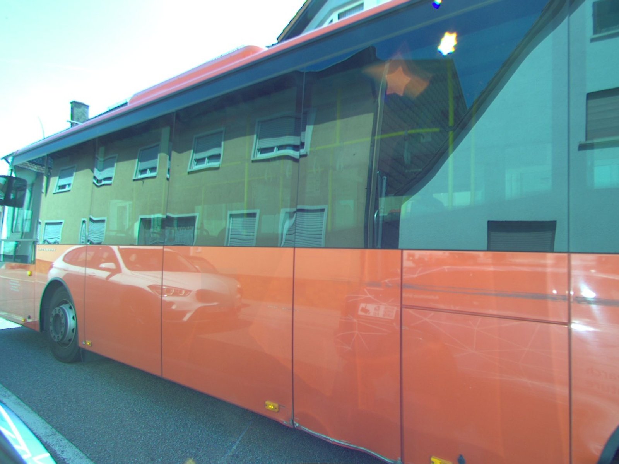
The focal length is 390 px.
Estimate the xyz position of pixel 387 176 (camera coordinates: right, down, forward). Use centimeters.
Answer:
(43, -30, 211)

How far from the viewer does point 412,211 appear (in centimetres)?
203

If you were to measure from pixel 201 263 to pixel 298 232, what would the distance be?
0.98m

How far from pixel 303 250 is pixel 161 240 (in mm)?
1662

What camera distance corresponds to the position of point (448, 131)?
6.94 feet

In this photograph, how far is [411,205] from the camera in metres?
2.03

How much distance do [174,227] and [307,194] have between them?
4.47 feet

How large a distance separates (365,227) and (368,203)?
169 mm

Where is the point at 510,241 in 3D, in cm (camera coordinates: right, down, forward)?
(88, 4, 168)

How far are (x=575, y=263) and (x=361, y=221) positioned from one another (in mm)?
1058

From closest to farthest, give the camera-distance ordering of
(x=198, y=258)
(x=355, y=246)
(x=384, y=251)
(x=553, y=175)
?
(x=553, y=175), (x=384, y=251), (x=355, y=246), (x=198, y=258)

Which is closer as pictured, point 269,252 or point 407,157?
point 407,157

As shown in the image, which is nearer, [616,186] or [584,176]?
[616,186]

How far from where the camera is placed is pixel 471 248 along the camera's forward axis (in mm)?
1853

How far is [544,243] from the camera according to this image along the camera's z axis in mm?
1650

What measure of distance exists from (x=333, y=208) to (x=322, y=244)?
0.22 meters

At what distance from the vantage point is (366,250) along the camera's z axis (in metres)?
2.21

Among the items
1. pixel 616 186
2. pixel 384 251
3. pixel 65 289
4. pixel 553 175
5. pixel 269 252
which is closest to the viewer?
pixel 616 186

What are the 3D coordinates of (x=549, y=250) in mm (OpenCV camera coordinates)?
(1038, 79, 1651)

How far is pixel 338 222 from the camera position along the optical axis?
7.60ft

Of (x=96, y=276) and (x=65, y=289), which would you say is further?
(x=65, y=289)

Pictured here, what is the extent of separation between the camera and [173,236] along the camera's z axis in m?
3.34

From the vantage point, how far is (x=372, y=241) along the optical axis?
219 cm
